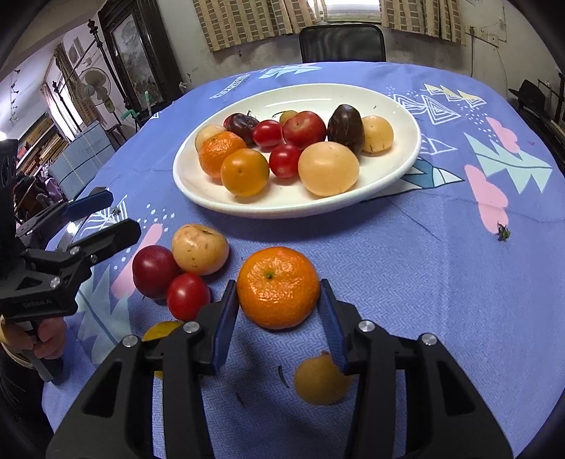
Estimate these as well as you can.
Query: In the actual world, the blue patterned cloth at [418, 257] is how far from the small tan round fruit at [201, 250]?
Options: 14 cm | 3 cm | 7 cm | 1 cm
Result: 14 cm
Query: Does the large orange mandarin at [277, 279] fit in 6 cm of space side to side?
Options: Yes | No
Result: Yes
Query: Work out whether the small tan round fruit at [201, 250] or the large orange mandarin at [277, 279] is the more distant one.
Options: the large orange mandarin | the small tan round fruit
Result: the small tan round fruit
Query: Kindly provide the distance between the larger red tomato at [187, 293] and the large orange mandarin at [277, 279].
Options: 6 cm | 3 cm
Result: 6 cm
